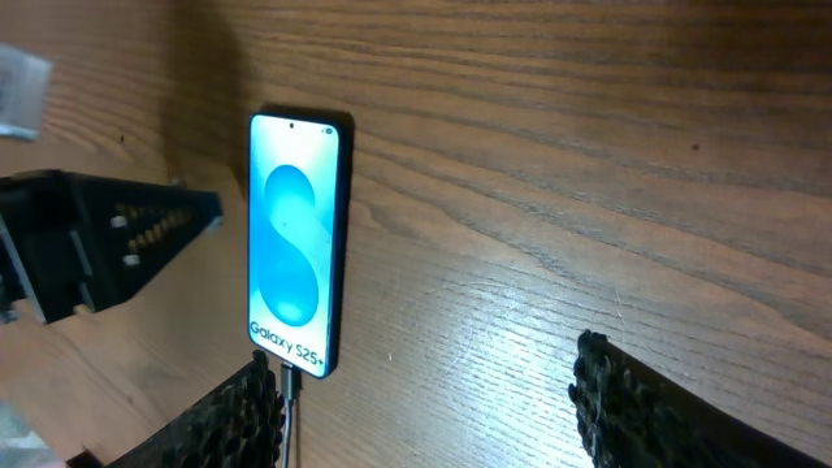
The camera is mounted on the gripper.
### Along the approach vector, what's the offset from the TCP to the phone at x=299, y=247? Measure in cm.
15.5

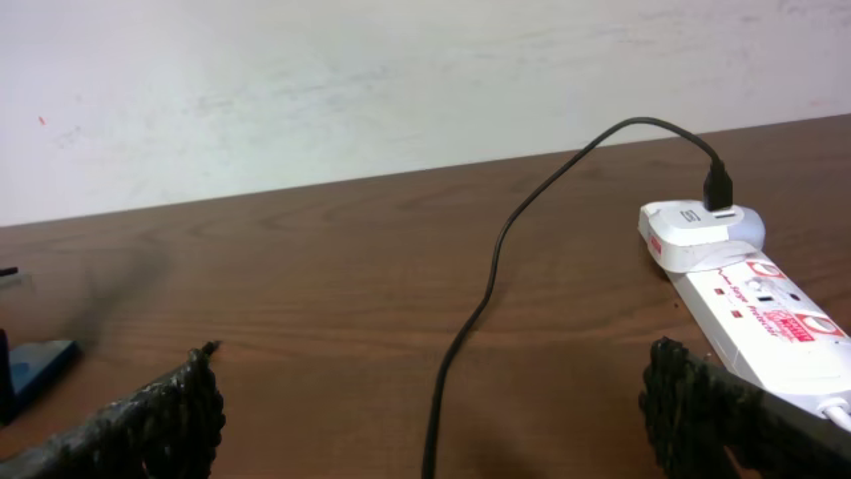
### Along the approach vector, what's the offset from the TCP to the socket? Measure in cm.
15.8

